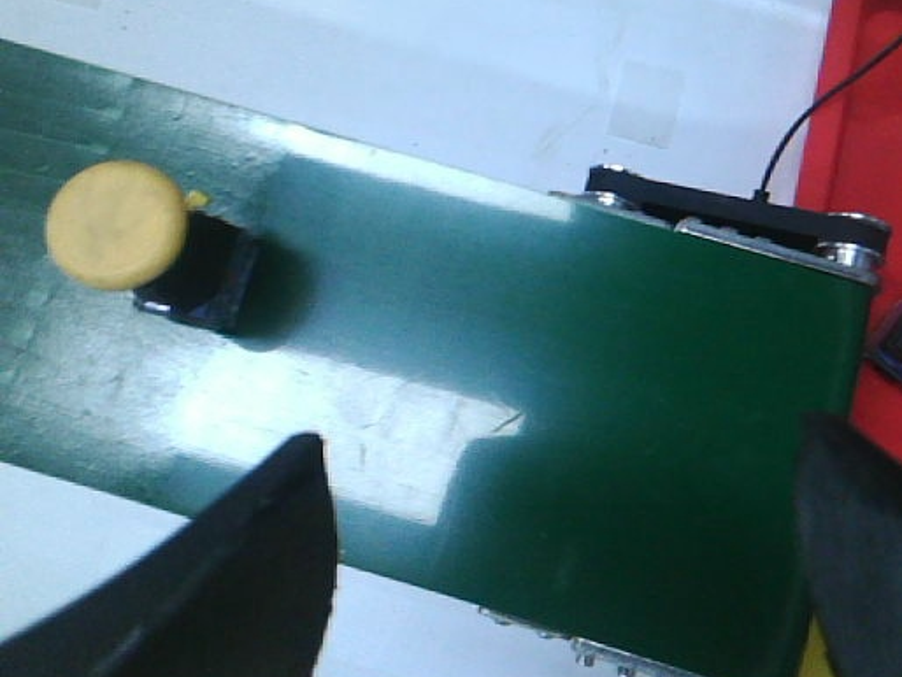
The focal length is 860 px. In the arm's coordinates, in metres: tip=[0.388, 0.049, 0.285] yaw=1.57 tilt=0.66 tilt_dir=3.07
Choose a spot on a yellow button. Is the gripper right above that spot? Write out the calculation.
Yellow button: at (118, 214)
Where the gripper would land: (547, 511)
Offset right in the image ≈ -0.114 m
Offset up in the image ≈ 0.076 m
Image right, in the arm's axes = (cos(yaw), sin(yaw)) = (cos(1.57), sin(1.57)) = (0.001, 1.000)
Image up, in the arm's axes = (-sin(yaw), cos(yaw)) = (-1.000, 0.001)
Move = offset right × image right + offset up × image up = -0.114 × (0.001, 1.000) + 0.076 × (-1.000, 0.001) = (-0.076, -0.114) m
Goal = tip + move = (0.388, 0.049) + (-0.076, -0.114) = (0.312, -0.065) m
Length of the move = √((-0.076)² + (-0.114)²) = 0.137 m
Lined up (within 0.02 m)? 0.137 ≥ 0.02, so no
